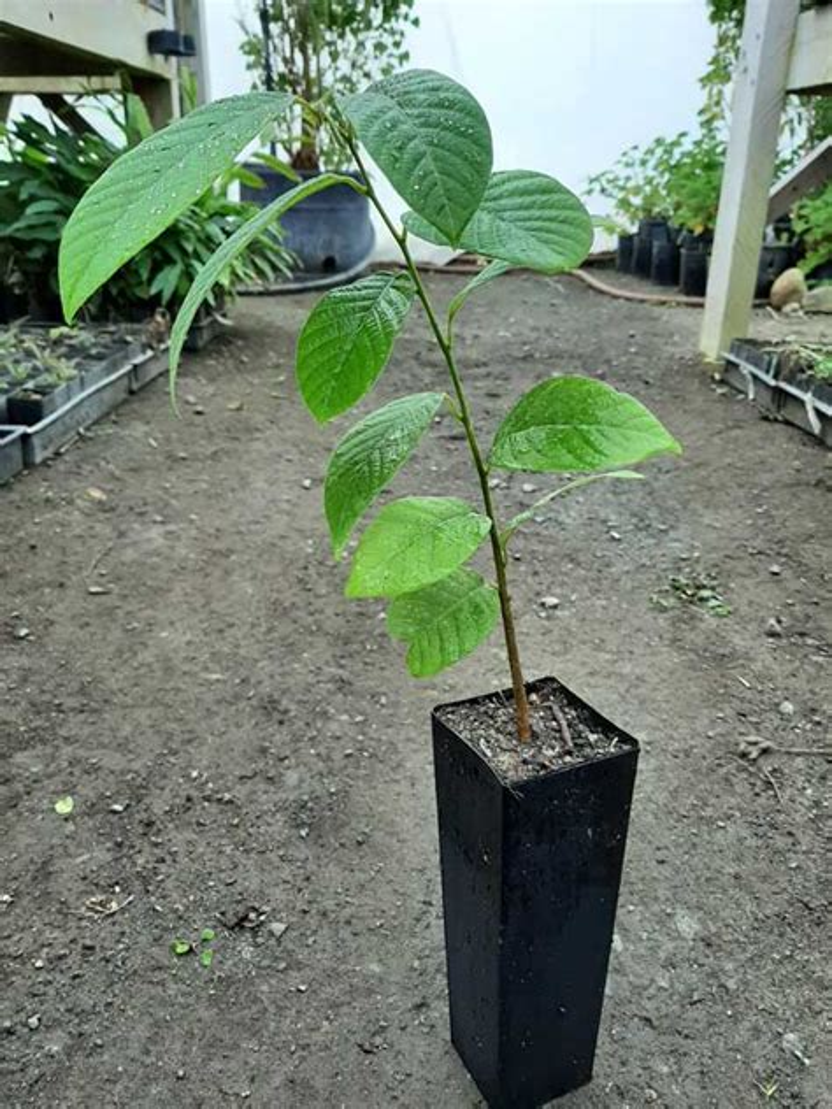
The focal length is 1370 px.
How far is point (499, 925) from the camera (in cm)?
96.1
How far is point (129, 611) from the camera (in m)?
1.74
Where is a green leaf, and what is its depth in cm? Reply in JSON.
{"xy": [155, 188], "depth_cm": 67.6}
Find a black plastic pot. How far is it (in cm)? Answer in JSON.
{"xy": [320, 223], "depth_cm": 406.7}
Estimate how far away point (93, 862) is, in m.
1.29
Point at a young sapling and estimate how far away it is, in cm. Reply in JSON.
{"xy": [371, 323], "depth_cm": 80.3}
